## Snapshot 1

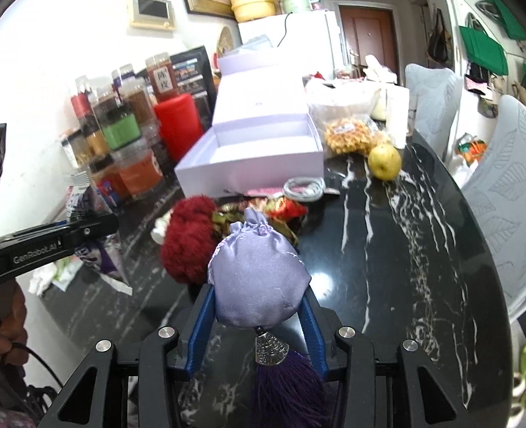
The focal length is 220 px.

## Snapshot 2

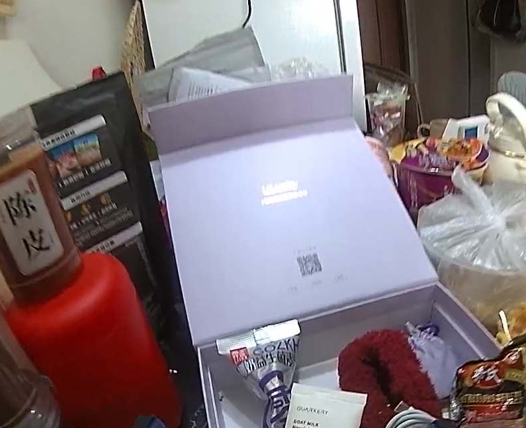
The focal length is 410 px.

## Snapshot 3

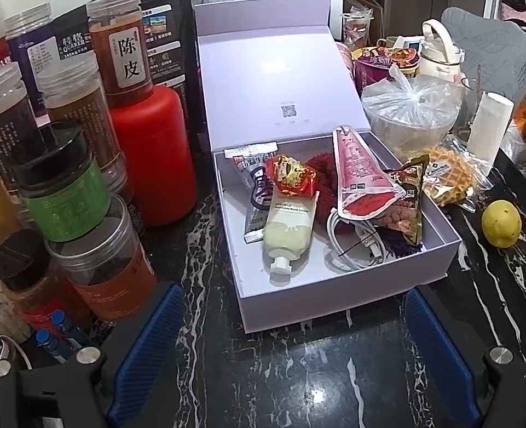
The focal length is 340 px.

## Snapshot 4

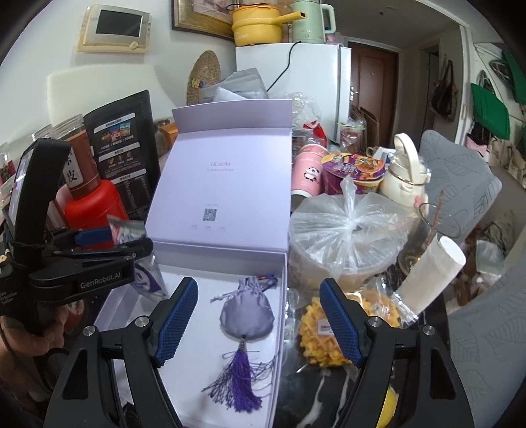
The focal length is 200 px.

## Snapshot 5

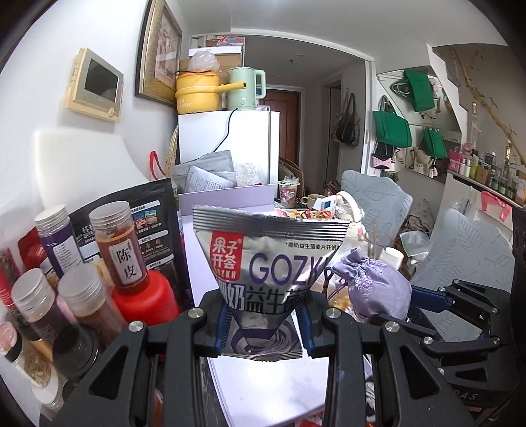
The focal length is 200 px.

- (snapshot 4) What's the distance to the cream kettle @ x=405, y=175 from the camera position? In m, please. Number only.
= 0.279
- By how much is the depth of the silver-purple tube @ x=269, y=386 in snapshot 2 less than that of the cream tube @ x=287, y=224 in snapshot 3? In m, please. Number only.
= 0.089
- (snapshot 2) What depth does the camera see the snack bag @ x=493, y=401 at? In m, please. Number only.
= 0.212
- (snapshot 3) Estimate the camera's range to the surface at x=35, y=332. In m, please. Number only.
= 0.295
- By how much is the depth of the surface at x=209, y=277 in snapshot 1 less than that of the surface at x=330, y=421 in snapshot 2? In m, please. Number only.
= 0.121
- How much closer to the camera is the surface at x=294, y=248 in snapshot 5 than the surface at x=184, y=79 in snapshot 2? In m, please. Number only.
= 0.464
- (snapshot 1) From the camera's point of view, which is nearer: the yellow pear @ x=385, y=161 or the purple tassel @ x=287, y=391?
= purple tassel
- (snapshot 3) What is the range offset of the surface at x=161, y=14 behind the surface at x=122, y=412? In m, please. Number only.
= 0.306
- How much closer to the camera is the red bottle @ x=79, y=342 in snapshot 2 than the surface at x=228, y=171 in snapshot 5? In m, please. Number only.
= 0.351
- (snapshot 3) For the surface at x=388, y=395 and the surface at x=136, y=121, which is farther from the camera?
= surface at x=136, y=121
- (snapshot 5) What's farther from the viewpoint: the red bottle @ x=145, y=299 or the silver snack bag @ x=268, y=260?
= red bottle
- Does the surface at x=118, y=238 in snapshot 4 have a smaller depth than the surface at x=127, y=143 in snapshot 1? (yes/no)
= yes
